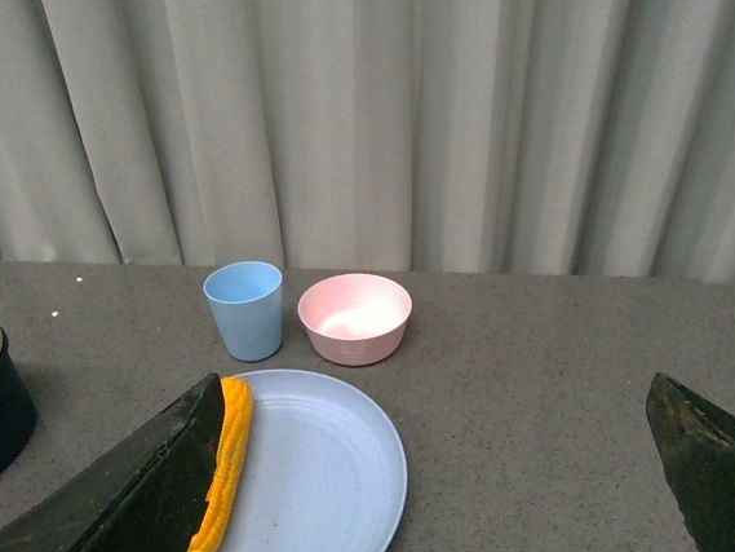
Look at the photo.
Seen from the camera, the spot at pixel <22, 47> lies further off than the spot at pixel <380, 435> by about 15.0 cm.
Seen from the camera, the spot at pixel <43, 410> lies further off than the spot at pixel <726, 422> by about 40.9 cm.
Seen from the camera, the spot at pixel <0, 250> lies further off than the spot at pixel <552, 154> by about 14.6 cm.
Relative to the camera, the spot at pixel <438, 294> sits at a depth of 63.8 cm.
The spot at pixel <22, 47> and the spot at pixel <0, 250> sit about 32.4 cm from each other.
